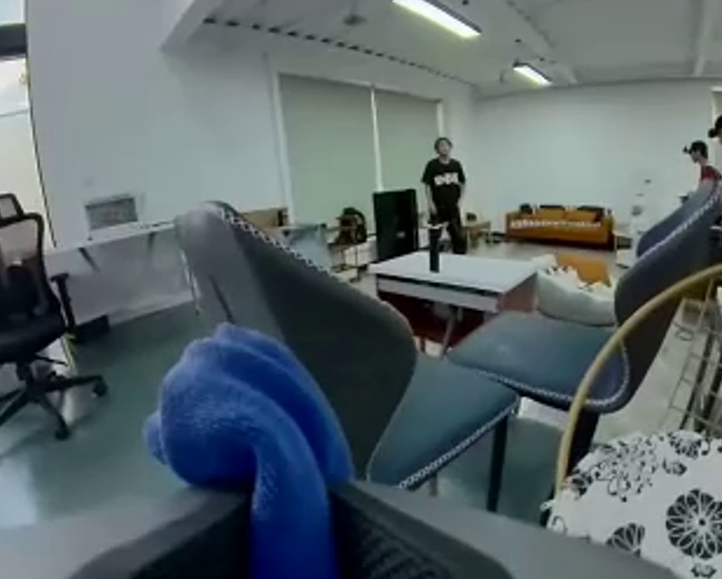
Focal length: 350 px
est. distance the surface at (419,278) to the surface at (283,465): 52.2 in
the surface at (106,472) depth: 37.4 in
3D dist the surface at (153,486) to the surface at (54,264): 61.2 in
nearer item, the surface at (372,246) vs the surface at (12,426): the surface at (12,426)
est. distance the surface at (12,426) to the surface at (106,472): 29.2 in
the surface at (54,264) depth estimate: 63.7 in
